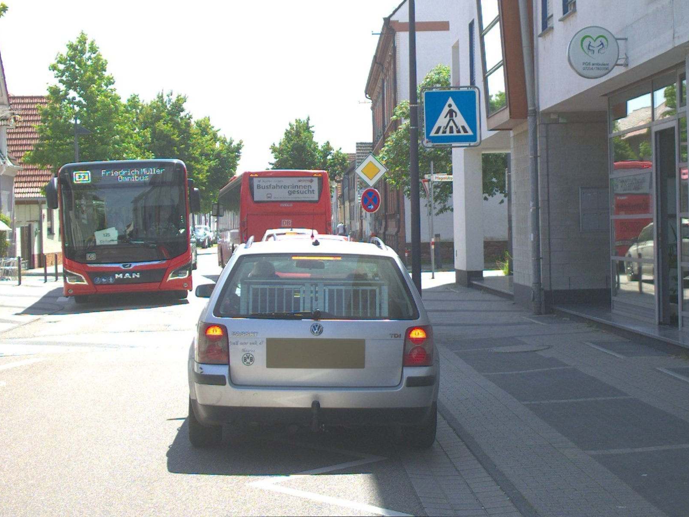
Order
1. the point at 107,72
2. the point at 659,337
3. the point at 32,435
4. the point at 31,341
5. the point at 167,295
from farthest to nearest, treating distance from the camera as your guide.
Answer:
the point at 107,72 → the point at 167,295 → the point at 31,341 → the point at 659,337 → the point at 32,435

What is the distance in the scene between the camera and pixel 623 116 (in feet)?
67.0

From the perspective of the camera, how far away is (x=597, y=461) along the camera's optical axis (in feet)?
31.4

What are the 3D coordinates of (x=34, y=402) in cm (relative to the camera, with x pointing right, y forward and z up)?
(-281, 1336, -129)

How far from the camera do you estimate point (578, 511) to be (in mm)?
7913

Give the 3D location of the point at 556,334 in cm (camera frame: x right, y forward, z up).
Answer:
(279, 1942, -99)

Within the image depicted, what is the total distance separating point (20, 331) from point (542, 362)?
1011 cm

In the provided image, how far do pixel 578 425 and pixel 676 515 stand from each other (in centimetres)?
341

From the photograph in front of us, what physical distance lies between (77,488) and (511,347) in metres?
9.56

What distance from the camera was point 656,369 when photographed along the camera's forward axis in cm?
1441

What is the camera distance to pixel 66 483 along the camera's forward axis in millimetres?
8950

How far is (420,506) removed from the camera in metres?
8.16

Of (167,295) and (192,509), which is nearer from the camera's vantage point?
(192,509)

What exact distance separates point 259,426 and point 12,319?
55.3ft

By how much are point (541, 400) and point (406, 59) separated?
49.4 meters

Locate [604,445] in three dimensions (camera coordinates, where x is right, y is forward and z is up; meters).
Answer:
(1.79, 10.20, -1.28)

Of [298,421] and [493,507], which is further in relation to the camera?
[298,421]

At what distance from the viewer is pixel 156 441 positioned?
10663mm

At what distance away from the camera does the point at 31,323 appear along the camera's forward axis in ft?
81.5

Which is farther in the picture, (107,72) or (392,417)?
(107,72)

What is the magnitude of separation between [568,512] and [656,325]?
10507 millimetres

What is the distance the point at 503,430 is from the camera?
11153 millimetres

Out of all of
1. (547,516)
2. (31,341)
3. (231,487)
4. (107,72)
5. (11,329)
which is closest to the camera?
(547,516)
